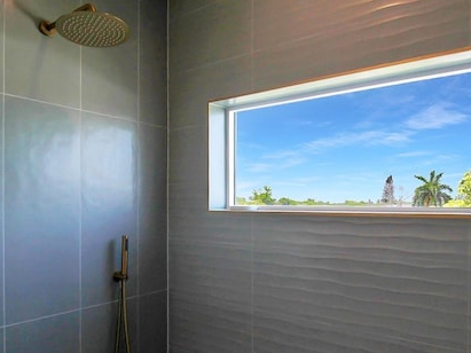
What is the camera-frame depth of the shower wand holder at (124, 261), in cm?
180.3
